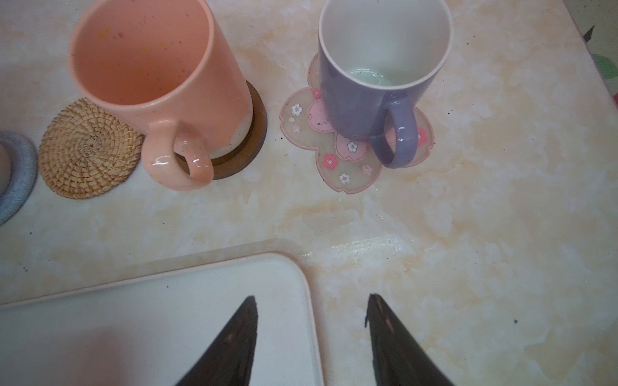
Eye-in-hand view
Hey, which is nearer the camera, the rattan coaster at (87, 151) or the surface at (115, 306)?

surface at (115, 306)

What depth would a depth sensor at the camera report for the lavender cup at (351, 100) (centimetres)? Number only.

15.0

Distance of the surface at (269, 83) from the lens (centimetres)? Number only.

24.1

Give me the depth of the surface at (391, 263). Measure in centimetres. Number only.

19.2

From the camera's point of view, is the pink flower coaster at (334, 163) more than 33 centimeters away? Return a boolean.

false

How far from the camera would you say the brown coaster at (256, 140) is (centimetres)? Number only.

21.3

